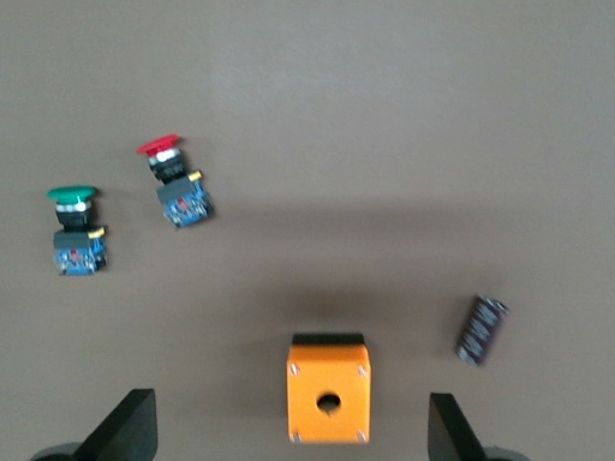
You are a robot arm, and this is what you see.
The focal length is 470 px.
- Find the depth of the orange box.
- 0.407 metres.
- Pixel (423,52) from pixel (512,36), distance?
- 0.079 metres.
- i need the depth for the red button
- 0.409 metres.
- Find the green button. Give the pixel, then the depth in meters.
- (75,232), 0.421 metres
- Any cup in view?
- No.
